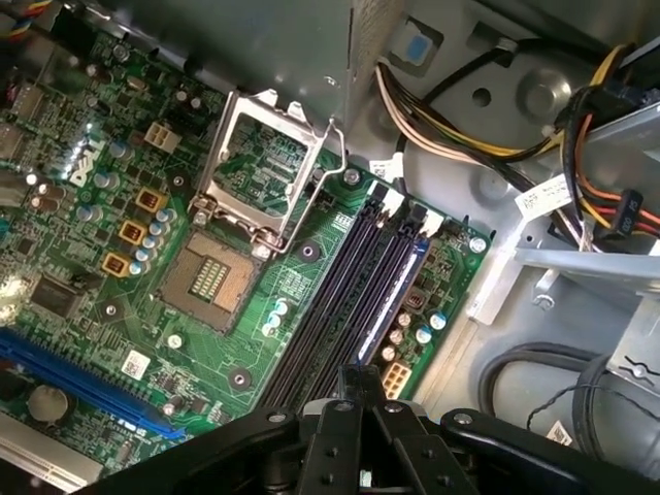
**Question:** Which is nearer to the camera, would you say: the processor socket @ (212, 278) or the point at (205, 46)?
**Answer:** The point at (205, 46).

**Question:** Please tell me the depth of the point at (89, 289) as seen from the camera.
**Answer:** ~0.207 m.

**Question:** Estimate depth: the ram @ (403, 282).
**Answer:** ~0.177 m.

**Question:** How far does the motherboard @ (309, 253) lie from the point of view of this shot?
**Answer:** ~0.206 m.

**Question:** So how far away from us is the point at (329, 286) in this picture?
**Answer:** ~0.201 m.

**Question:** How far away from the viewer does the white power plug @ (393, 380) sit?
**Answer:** ~0.197 m.

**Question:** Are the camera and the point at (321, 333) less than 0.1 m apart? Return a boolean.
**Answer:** False

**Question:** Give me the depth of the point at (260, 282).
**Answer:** ~0.207 m.

